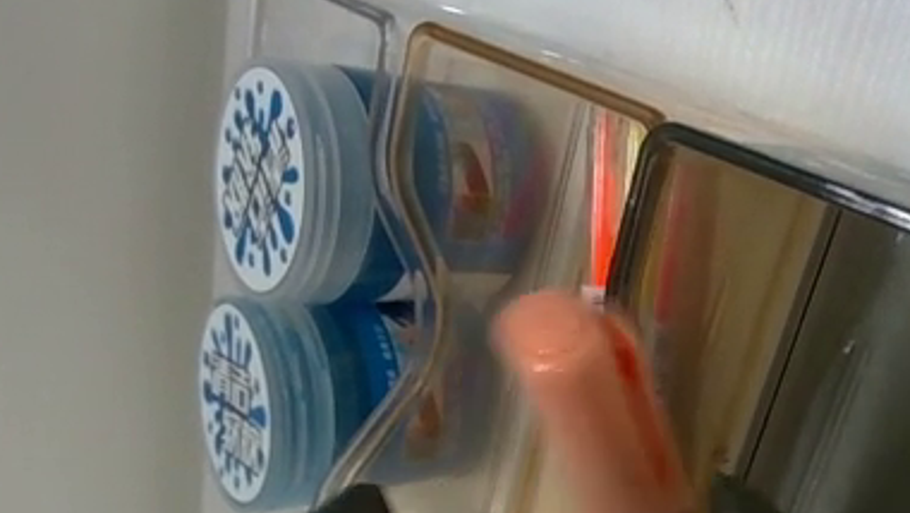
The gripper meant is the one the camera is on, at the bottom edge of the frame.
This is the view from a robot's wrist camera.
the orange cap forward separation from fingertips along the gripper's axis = 0.019 m.
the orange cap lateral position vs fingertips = Right 0.004 m.
